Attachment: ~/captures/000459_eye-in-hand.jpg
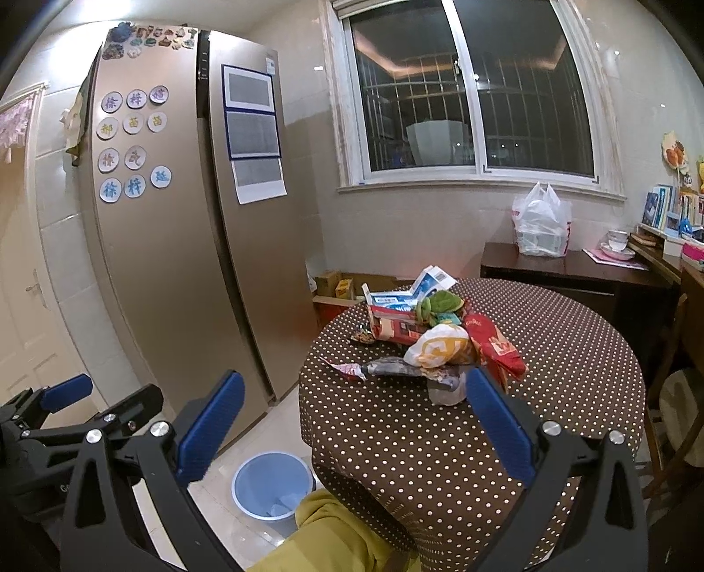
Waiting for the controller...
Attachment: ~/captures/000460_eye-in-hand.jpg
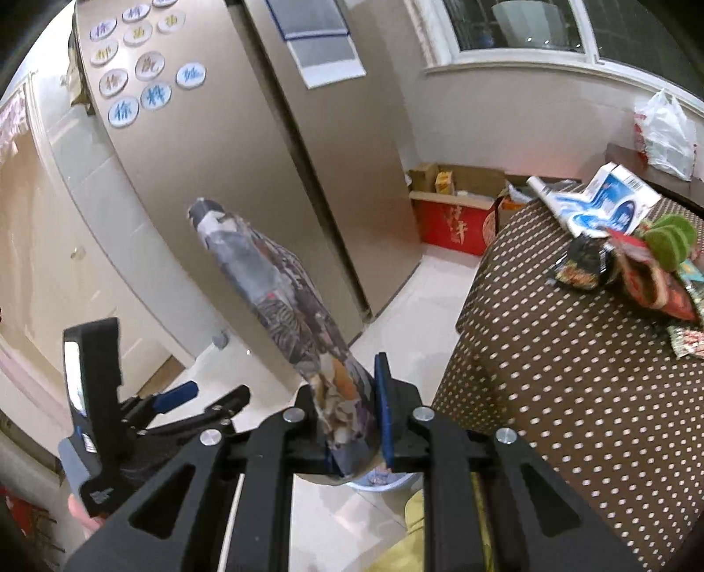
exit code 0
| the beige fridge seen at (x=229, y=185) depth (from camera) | 59.3 cm |
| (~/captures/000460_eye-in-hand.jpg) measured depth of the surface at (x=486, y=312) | 20.9 cm |
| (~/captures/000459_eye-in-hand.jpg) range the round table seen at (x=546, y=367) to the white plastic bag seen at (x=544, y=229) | 87.4 cm |
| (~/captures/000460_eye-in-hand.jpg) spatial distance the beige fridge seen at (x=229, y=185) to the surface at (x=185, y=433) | 62.8 cm |
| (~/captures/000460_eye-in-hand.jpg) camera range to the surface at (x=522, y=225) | 27.3 cm |
